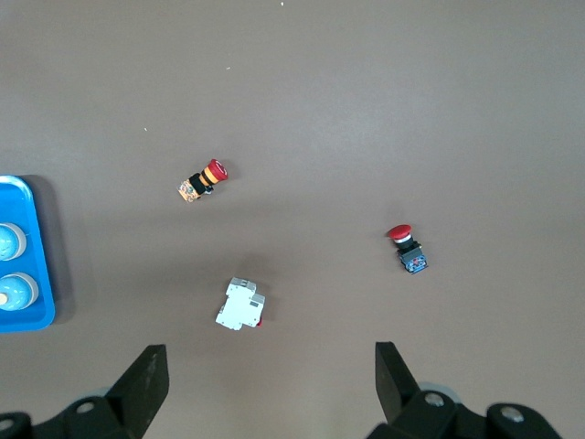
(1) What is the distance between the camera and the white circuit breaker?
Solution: About 58.7 cm
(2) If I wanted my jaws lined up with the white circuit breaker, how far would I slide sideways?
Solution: Left 7.1 cm
